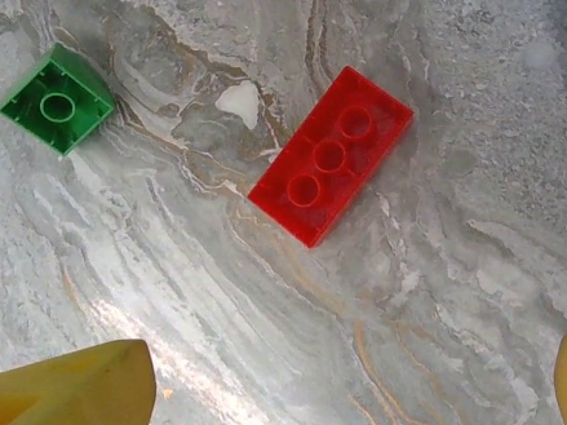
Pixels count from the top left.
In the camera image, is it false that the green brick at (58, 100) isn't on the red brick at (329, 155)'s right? no
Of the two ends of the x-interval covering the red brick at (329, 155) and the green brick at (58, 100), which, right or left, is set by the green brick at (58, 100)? left
